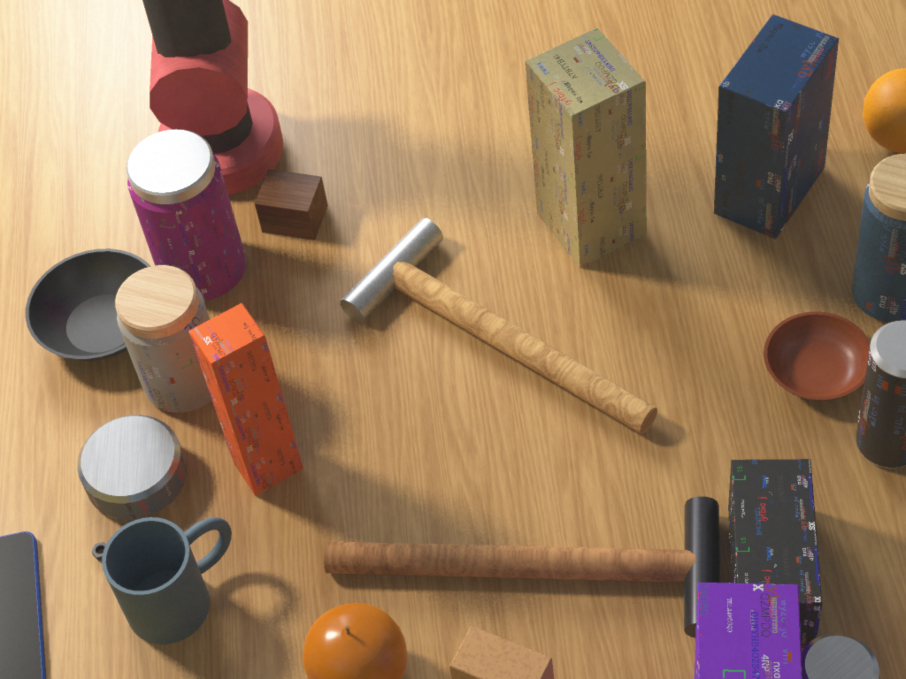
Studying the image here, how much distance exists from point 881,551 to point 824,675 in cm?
22.6

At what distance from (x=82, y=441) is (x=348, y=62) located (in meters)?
0.475

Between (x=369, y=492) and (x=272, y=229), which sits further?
(x=272, y=229)

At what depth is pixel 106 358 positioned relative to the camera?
1.594 m

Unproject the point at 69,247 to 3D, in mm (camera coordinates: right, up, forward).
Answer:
(-349, 84, 1701)

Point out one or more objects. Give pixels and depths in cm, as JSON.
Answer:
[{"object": "box", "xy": [247, 398], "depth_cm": 142.7}, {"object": "bowl", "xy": [81, 304], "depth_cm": 165.4}]

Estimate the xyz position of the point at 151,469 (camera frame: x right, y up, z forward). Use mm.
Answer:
(-243, -105, 1508)

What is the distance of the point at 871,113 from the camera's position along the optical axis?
1.646 metres

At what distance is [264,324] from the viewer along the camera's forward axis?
1.628 meters

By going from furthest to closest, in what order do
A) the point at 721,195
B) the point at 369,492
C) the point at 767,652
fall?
the point at 721,195 > the point at 369,492 > the point at 767,652

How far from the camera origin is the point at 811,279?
160.5 centimetres

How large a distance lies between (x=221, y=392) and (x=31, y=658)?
0.260 metres

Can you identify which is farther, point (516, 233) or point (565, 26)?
point (565, 26)

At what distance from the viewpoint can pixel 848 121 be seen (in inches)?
67.21

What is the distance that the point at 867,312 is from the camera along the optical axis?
1.569 m

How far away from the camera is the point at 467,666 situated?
4.451ft

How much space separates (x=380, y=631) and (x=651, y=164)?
1.805 feet

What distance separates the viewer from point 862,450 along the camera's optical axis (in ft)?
4.885
